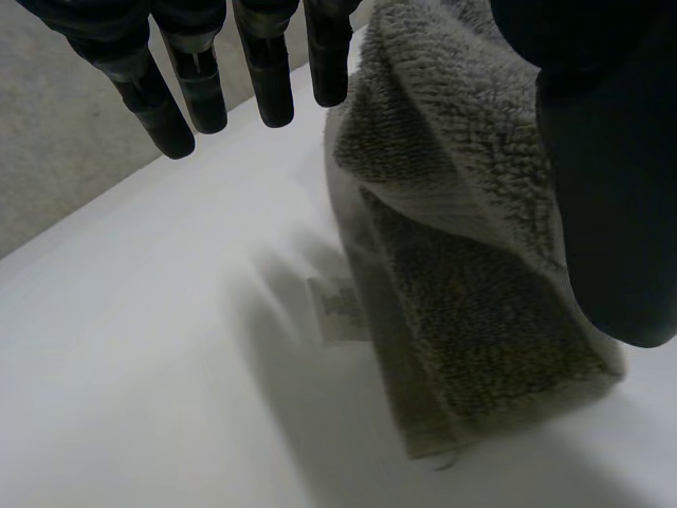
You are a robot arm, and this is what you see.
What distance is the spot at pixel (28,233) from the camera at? 627mm.
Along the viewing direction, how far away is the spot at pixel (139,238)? 404mm.
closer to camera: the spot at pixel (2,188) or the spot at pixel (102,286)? The spot at pixel (102,286).
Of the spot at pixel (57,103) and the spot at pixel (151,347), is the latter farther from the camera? No.
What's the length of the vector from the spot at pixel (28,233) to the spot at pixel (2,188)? 72mm.
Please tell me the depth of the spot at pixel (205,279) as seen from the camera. 298mm.
